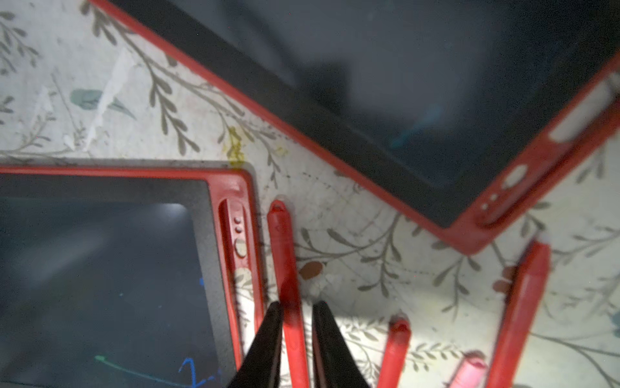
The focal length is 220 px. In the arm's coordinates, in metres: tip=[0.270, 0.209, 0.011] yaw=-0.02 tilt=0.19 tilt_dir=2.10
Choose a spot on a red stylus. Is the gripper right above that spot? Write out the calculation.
Red stylus: pixel (532, 272)
Going straight down, the gripper lands at: (302, 314)
Error right in the image ≈ 0.082 m
Error up in the image ≈ 0.029 m
Image right, in the arm's axes = (cos(yaw), sin(yaw)) = (cos(-0.02), sin(-0.02)) = (1.000, -0.020)
Image up, in the arm's axes = (-sin(yaw), cos(yaw)) = (0.020, 1.000)
Move = error right × image right + error up × image up = 0.082 × (1.000, -0.020) + 0.029 × (0.020, 1.000) = (0.083, 0.027) m
New position = tip + move = (0.270, 0.209) + (0.083, 0.027) = (0.353, 0.236) m
Length of the move = √(0.083² + 0.027²) = 0.087 m
Lined up (within 0.02 m)? 0.087 ≥ 0.02, so no
